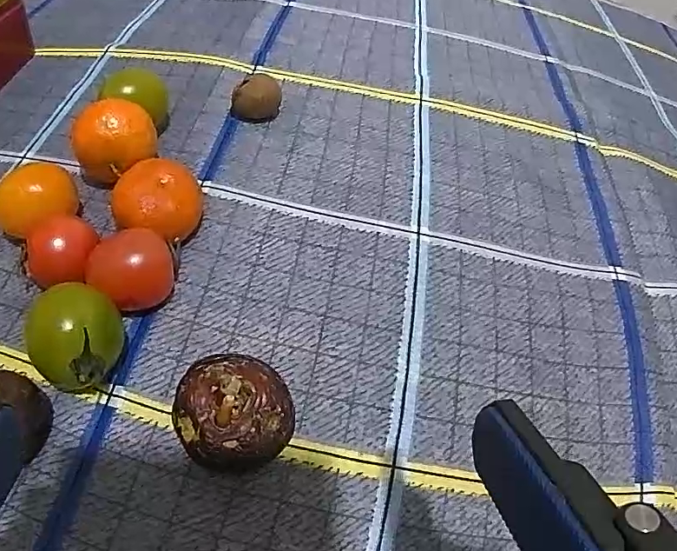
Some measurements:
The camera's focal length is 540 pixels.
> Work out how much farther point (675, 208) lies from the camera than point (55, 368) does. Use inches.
5.1
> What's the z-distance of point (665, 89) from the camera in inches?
15.4
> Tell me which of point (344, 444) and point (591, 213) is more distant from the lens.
point (591, 213)
